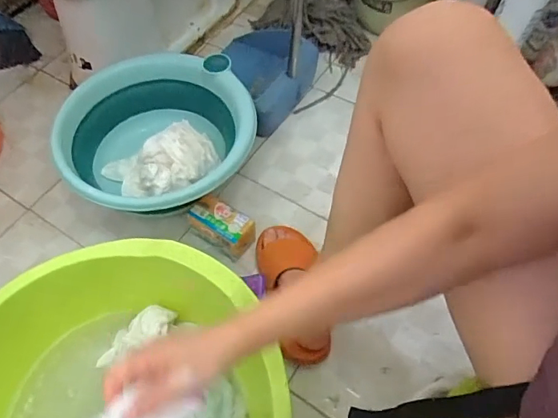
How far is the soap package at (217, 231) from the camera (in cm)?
80.4
